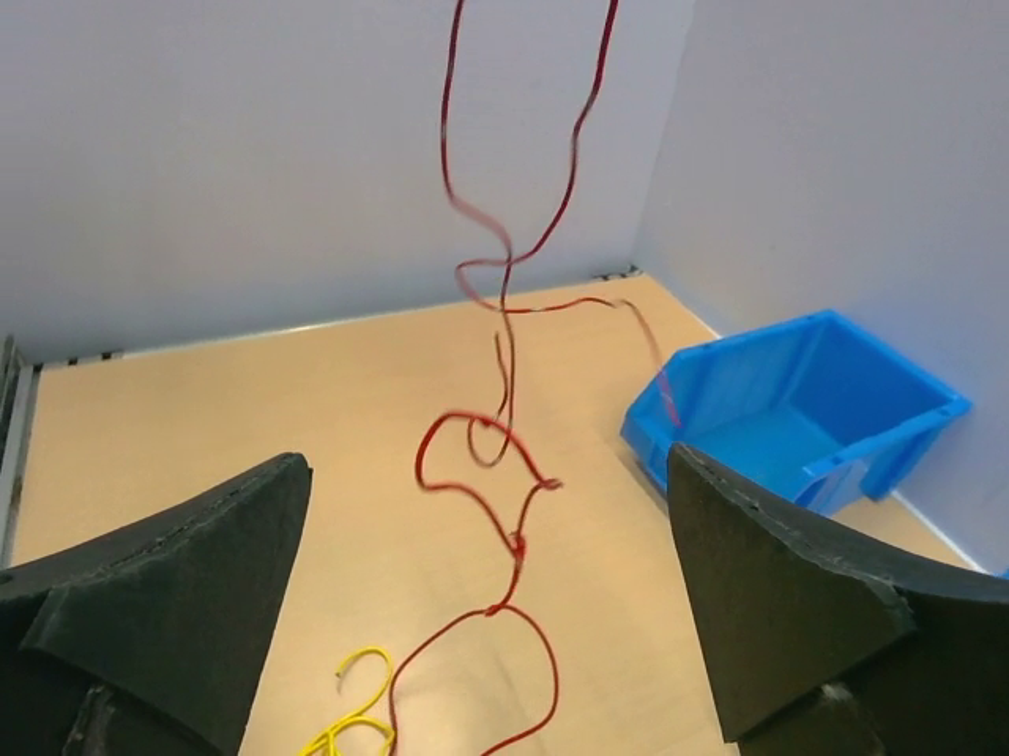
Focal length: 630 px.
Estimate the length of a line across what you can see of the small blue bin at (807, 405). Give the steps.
Actual size ≈ 26.2 cm
Edges: (642, 462), (939, 382)
Size in the image = √((939 − 642)² + (462 − 382)²) = 308 px
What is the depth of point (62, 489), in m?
0.486
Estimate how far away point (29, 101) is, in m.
0.499
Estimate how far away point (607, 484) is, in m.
0.551
